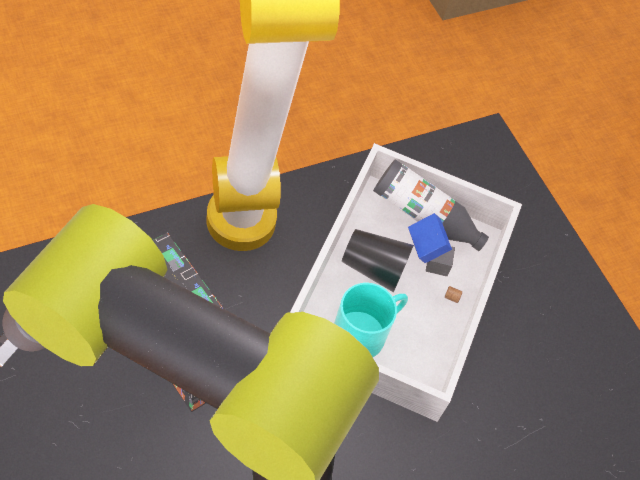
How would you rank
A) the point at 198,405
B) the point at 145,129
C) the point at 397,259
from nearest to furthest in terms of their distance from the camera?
1. the point at 198,405
2. the point at 397,259
3. the point at 145,129

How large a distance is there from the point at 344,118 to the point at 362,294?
1.23 m

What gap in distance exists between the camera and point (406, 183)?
154.5 cm

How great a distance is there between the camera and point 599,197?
2584mm

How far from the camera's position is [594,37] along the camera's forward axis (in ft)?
9.54

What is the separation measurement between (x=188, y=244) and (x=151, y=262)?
1.971 feet

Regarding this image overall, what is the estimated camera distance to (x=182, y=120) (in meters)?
2.53

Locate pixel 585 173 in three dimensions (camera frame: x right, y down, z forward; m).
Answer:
(0.720, -0.180, 2.622)

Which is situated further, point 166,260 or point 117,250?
point 166,260

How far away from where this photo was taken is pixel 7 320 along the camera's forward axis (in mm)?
1064

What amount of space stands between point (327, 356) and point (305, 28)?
0.37 metres

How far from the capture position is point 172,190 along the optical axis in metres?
2.41

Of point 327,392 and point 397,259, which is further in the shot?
point 397,259

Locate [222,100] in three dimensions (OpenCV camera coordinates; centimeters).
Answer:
(-26.1, -37.4, 258.8)

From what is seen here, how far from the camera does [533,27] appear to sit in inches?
113.96

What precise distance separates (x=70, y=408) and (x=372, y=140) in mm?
1408

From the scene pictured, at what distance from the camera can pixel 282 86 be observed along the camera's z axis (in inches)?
44.78
